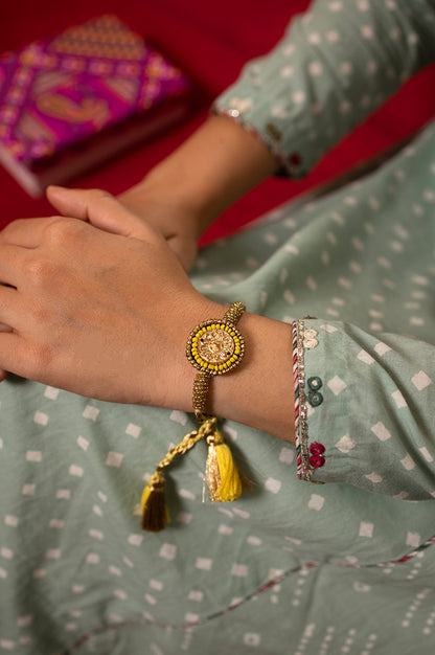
Question: The rakhi bracelet near <221, 466> to the braided gold cord near <185, 446>, how far? Use a full sentence.
Answer: Going straight from the rakhi bracelet near <221, 466> to the braided gold cord near <185, 446> covers 21mm.

Question: which is nearer, the yellow tassel near <222, 471> or the point at <99, 211>
Use a full sentence.
Answer: Of the point at <99, 211> and the yellow tassel near <222, 471>, the one nearer the lens is the yellow tassel near <222, 471>.

Question: How much distance separates the camera from the braided gold cord near <185, 446>? Use a full sentence.
Answer: From where the picture was taken, the braided gold cord near <185, 446> is about 304mm away.

Question: Compare the depth of the point at <220, 164> and the rakhi bracelet near <221, 466>; which is closer to the camera? Use a full sentence.
Answer: Comparing how far the point at <220, 164> and the rakhi bracelet near <221, 466> are from the camera, the nearer is the rakhi bracelet near <221, 466>.

Question: I want to know how far the round beaded medallion near <215, 346> is from the camera. Use a full sentence.
Answer: The estimated depth of the round beaded medallion near <215, 346> from the camera is 294mm.

Question: What's the distance to the point at <208, 532> from the camera position? Use a full sentence.
Answer: The depth at the point at <208, 532> is 333mm.

Question: Range to the point at <325, 409>? Use a full sentence.
Answer: Judging by eye, the point at <325, 409> is 282mm from the camera.

Question: Calculate the distance from the round beaded medallion near <215, 346> to the point at <220, 164>. Use a full sentence.
Answer: The distance of the round beaded medallion near <215, 346> from the point at <220, 164> is about 173mm.

